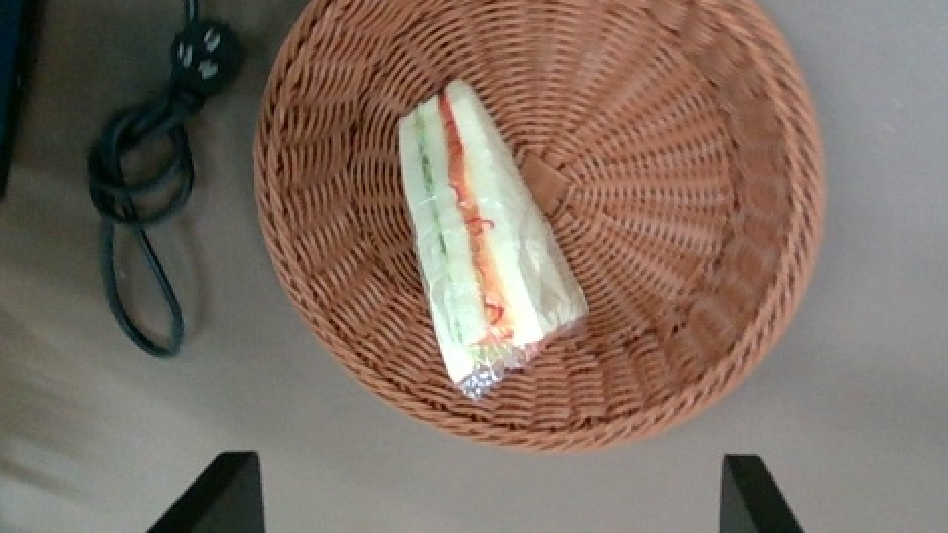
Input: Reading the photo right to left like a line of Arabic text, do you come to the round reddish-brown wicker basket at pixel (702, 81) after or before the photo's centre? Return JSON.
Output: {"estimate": "before"}
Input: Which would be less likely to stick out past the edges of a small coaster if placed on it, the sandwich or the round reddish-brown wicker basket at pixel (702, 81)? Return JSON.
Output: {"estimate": "the sandwich"}
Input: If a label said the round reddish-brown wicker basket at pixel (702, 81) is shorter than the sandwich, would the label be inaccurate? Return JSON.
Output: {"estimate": "yes"}
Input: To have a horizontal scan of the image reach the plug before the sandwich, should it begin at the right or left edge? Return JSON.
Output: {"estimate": "left"}
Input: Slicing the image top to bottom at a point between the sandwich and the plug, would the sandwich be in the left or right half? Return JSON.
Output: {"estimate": "right"}
